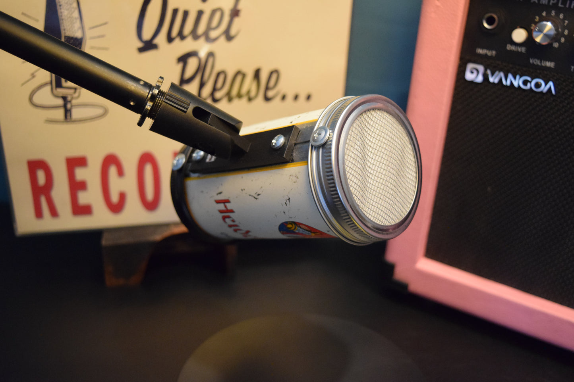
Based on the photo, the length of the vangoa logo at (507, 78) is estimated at 54mm.
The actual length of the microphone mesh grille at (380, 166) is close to 62mm.
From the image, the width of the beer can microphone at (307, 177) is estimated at 66mm.
